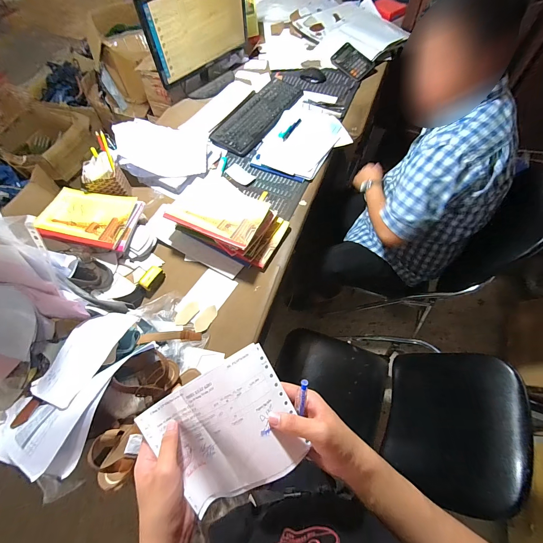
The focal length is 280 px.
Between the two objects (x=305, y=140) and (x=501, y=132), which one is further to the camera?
(x=305, y=140)

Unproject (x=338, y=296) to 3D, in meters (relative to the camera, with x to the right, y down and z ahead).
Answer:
(0.370, 0.138, 1.544)

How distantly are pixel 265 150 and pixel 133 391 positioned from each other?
34.20 inches

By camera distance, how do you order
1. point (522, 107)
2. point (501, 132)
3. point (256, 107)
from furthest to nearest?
1. point (522, 107)
2. point (256, 107)
3. point (501, 132)

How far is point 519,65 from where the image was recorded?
1470 millimetres

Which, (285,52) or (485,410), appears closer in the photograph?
(485,410)

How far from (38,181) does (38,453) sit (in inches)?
72.38

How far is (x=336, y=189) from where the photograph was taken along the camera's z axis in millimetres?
1380

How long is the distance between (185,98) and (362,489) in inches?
56.34

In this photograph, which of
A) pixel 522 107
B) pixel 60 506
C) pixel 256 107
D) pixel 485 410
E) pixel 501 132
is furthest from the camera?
pixel 522 107

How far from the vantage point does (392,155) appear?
1865mm

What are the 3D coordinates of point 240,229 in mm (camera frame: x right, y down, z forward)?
(-83, -115, 752)

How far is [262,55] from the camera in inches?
52.52

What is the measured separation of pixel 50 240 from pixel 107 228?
133 mm

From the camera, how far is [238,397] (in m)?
0.34

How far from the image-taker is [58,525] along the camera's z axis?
48.89 inches

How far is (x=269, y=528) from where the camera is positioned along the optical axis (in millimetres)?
347

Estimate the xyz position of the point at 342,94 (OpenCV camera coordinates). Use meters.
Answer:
(0.306, -0.767, 1.206)

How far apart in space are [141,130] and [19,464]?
995 millimetres

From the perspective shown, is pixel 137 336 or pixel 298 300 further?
pixel 298 300

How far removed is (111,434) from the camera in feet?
1.75

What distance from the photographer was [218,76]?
1.27 m

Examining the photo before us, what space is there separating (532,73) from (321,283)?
1555 millimetres
